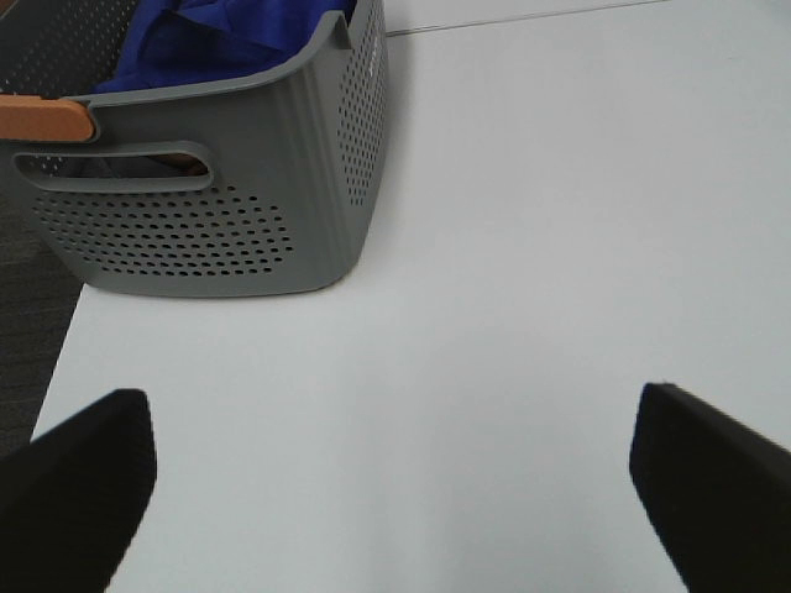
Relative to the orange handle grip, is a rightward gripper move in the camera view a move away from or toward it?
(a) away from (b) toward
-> (a) away from
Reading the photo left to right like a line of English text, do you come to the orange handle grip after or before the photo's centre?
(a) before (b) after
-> (a) before
